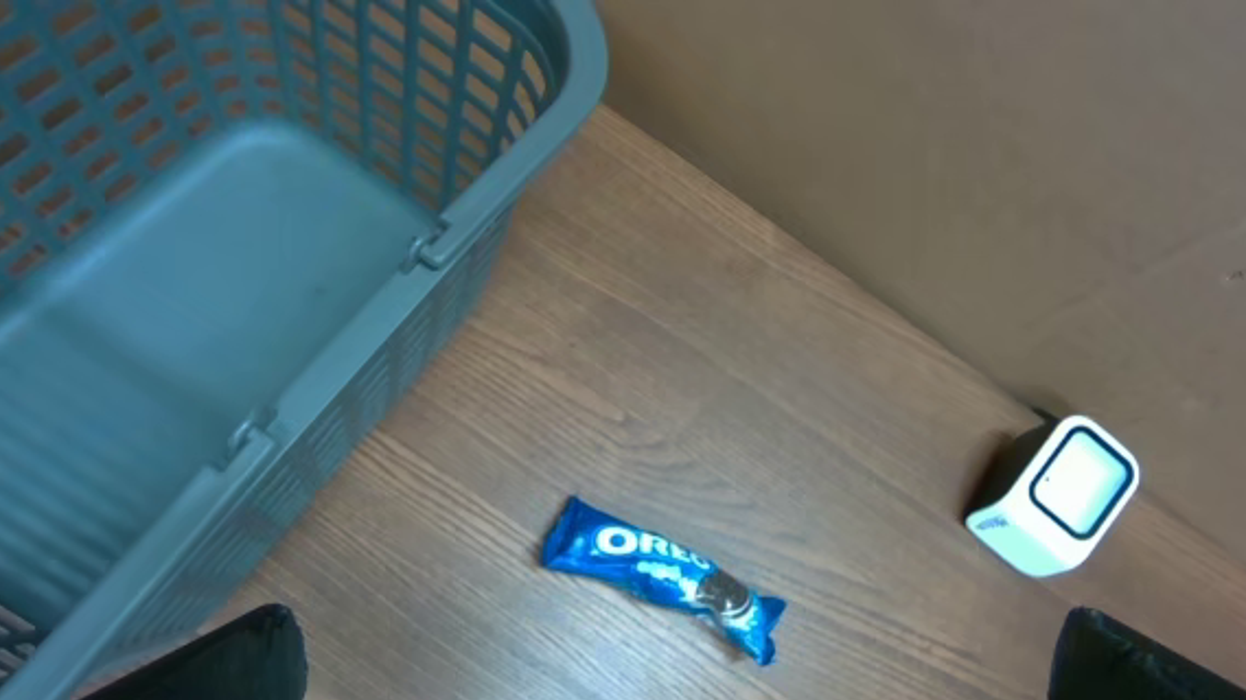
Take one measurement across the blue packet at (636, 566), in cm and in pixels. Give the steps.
Physical span ≈ 17.9 cm
Endpoints: (553, 528), (772, 629)
Span in the image = √((772 - 553)² + (629 - 528)²) = 241 px
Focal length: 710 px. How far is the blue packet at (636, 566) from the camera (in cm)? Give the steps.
Distance from the camera = focal length · physical span / span in the image = 710 · 17.9 / 241 = 52.7 cm
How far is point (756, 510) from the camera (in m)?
0.597
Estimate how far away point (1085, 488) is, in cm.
61.0
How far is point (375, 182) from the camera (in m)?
0.564
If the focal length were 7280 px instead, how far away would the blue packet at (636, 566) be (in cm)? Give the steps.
Distance from the camera = focal length · physical span / span in the image = 7280 · 17.9 / 241 = 540.7 cm
